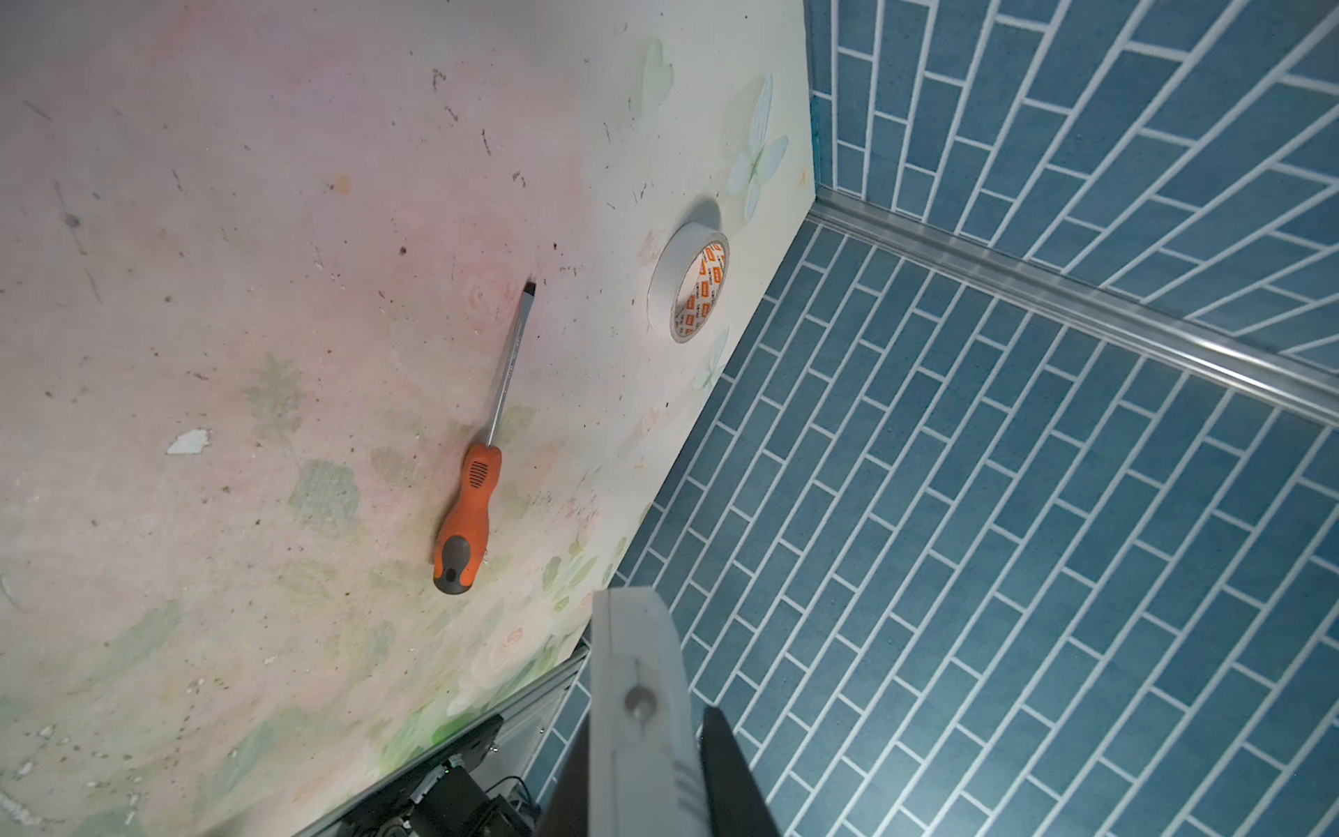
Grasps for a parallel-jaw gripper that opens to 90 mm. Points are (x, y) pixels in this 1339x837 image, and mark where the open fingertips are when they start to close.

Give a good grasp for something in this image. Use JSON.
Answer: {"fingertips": [[425, 488], [498, 496]]}

